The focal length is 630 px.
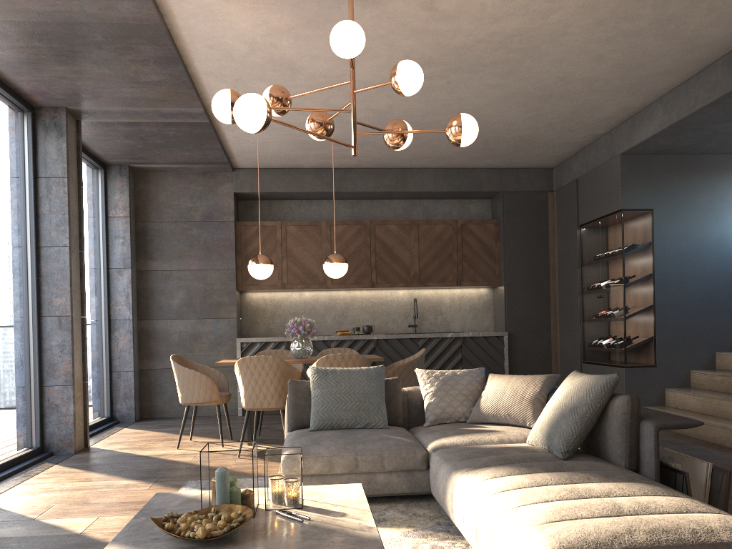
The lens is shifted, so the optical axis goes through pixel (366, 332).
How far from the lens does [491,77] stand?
203 inches

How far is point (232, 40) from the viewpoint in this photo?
14.4 feet

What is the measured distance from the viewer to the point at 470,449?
11.1 feet

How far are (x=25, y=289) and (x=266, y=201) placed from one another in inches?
145

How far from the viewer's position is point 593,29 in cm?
435

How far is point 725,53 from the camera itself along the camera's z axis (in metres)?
4.79

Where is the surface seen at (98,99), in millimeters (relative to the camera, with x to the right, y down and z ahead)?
(-2240, -1953, 5283)

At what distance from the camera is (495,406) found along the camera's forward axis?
4125 mm

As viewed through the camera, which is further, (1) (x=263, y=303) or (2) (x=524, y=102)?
(1) (x=263, y=303)

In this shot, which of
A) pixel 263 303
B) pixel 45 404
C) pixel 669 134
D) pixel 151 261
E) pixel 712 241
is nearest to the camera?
pixel 45 404

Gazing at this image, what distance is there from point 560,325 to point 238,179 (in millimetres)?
4436

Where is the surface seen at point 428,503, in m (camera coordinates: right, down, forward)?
(0.36, 0.98, 3.63)

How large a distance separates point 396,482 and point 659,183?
4698 millimetres

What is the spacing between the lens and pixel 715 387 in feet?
20.1

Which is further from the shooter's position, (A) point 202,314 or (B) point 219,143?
(A) point 202,314

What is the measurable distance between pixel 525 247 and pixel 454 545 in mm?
5820

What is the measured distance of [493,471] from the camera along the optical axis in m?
2.86

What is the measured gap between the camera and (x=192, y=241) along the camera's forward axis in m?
7.75

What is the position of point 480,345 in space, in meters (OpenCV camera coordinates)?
(1.45, 0.17, 8.00)

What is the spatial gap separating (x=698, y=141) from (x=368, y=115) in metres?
3.19

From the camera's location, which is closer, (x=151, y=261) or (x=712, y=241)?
(x=712, y=241)

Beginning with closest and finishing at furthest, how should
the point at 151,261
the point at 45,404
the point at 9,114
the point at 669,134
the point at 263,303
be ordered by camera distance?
the point at 9,114 < the point at 45,404 < the point at 669,134 < the point at 151,261 < the point at 263,303

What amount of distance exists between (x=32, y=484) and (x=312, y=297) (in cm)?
454
